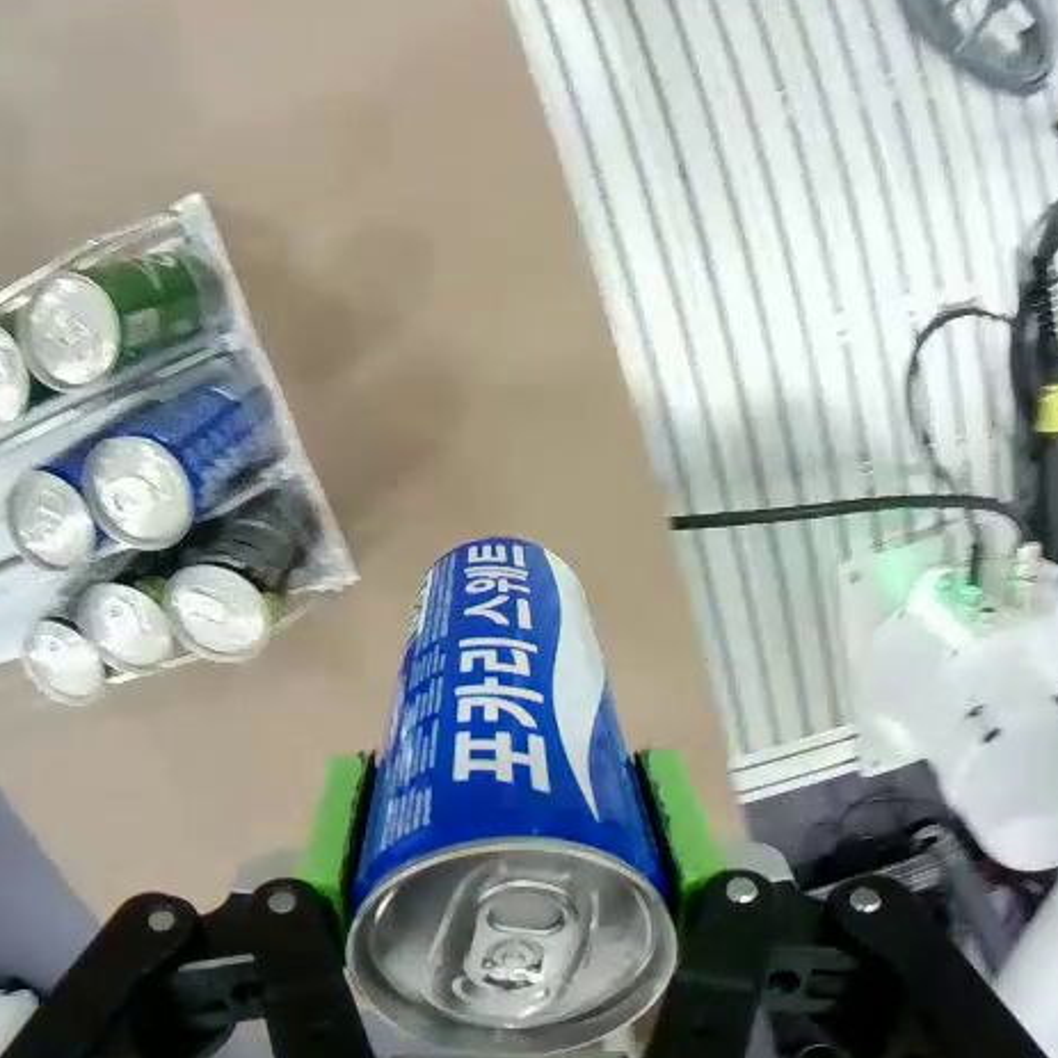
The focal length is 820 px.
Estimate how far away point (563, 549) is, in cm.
49.7
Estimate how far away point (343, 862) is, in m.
0.11
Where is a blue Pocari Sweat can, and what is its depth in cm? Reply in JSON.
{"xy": [510, 928], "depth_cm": 10.8}
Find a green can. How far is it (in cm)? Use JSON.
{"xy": [92, 323], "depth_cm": 30.7}
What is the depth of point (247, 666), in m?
0.53
